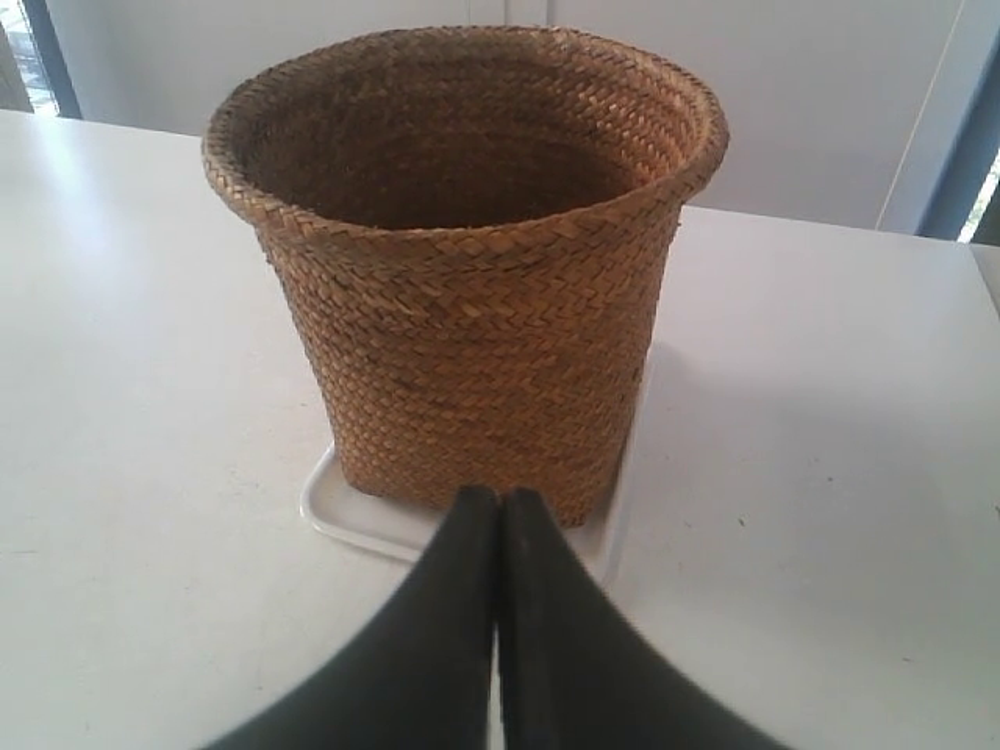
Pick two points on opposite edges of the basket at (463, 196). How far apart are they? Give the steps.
Real size ≈ 23.1 cm
Edge pixels: (206, 173), (652, 321)
Size in the image = √((652 - 206)² + (321 - 173)²) = 470 px
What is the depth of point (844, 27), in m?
0.907
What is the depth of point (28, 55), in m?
1.206
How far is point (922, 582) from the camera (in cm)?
44.7
